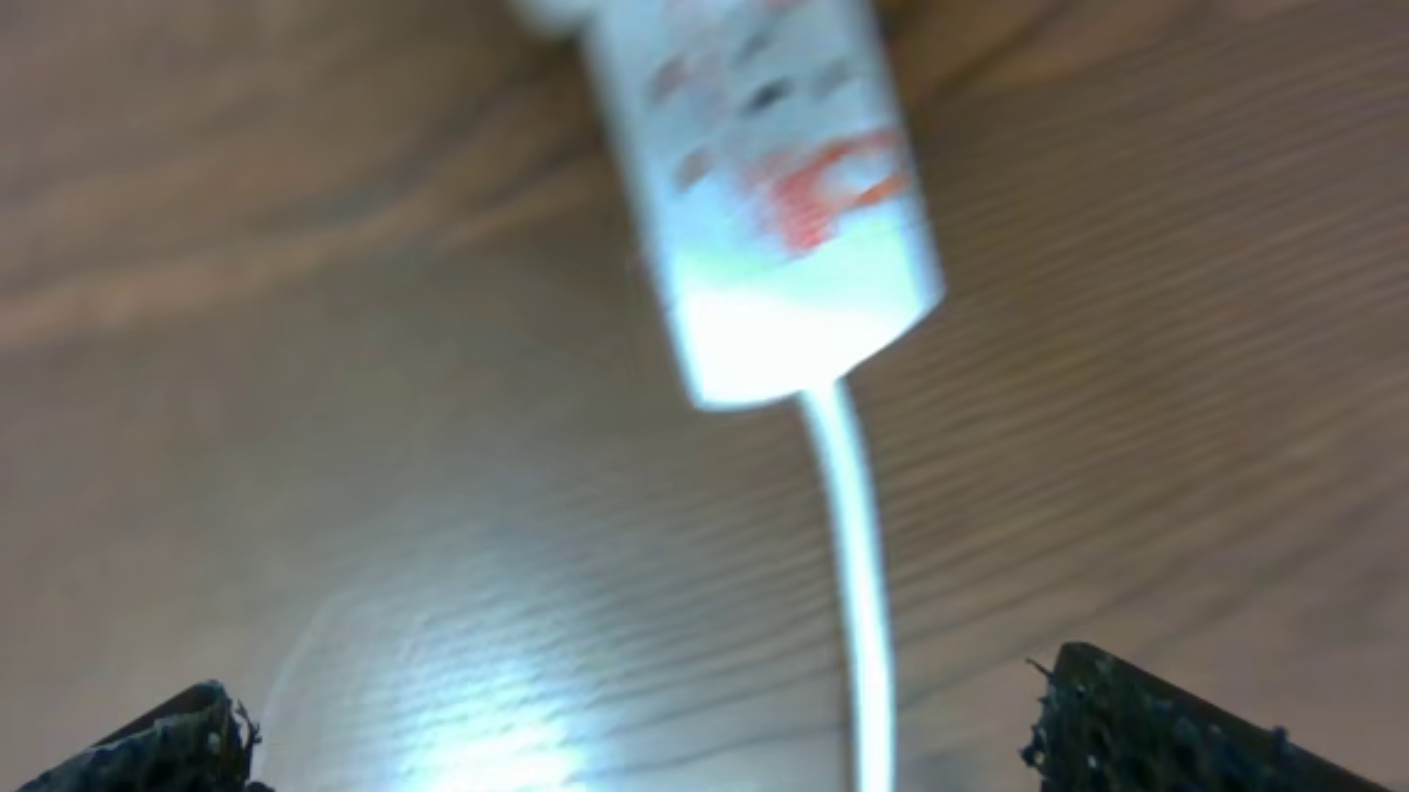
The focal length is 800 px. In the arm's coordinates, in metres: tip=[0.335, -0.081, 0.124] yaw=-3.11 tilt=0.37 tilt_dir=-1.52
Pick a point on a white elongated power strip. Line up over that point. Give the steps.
White elongated power strip: at (741, 82)
Going straight down, the gripper lands at: (623, 529)
Offset right in the picture ≈ 0.029 m
Offset up in the picture ≈ 0.115 m
Picture right, in the arm's axes = (cos(yaw), sin(yaw)) = (cos(-3.11), sin(-3.11)) = (-1.000, -0.032)
Picture up, in the arm's axes = (-sin(yaw), cos(yaw)) = (0.032, -1.000)
Move = offset right * picture right + offset up * picture up = 0.029 * (-1.000, -0.032) + 0.115 * (0.032, -1.000) = (-0.025, -0.116) m
Goal = tip + move = (0.335, -0.081) + (-0.025, -0.116) = (0.310, -0.197) m
Distance to move = sqrt((-0.025)^2 + (-0.116)^2) = 0.119 m
Lined up to begin with (within 0.02 m)? 0.119 >= 0.02, so no
